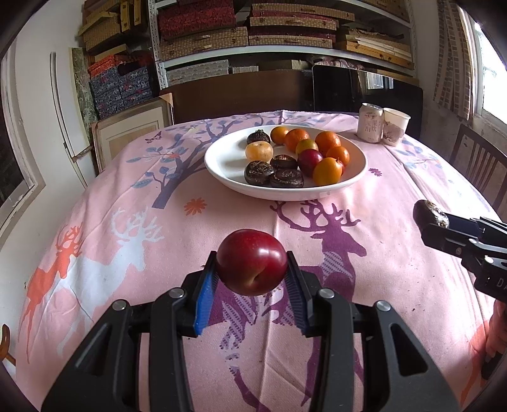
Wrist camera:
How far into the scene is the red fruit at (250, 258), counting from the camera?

95 millimetres

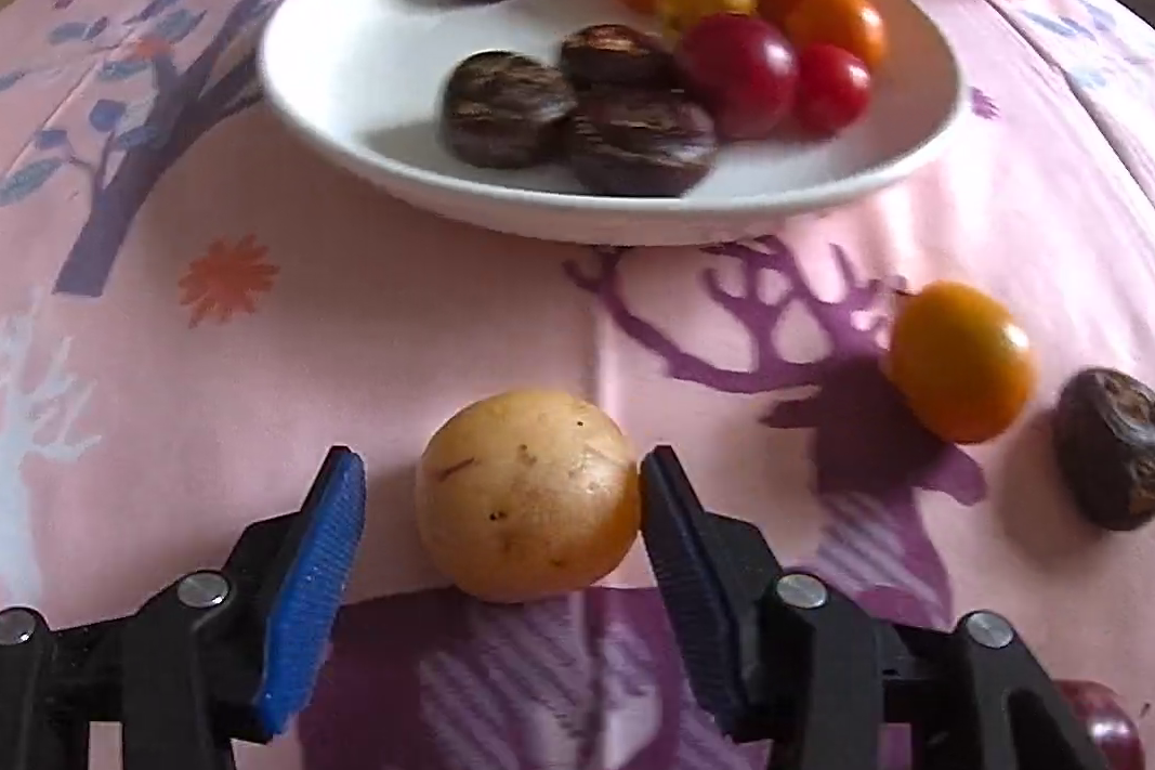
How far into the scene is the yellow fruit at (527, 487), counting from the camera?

98 millimetres

